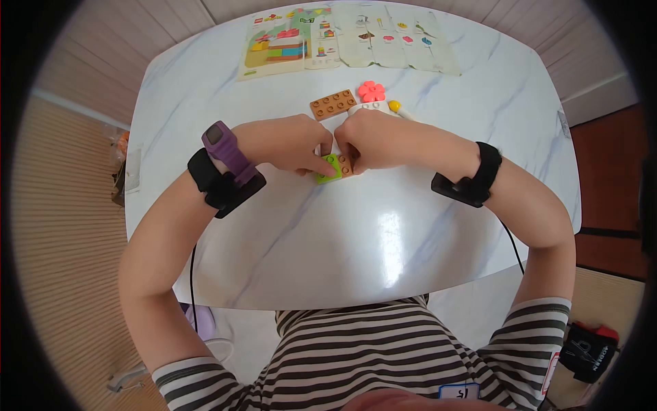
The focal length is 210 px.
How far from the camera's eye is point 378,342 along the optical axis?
0.678 feet

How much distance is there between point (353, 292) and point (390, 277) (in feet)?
0.187

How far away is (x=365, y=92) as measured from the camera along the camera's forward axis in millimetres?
275

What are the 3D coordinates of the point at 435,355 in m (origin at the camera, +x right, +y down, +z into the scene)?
(0.114, 0.164, 0.169)

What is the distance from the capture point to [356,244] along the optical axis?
0.940 feet

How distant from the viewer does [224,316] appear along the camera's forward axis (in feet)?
3.339

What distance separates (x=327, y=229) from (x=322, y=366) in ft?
0.584

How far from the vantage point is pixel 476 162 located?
6.02 inches

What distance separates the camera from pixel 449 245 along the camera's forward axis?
286 millimetres

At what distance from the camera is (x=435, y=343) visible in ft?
0.609

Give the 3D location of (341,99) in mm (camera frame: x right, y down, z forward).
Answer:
(13, -155, 279)

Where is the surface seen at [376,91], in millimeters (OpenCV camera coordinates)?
(65, -171, 274)

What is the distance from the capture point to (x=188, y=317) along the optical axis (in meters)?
0.824

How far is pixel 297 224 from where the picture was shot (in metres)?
0.288

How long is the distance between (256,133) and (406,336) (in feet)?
0.890

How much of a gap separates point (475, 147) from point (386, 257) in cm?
18.9
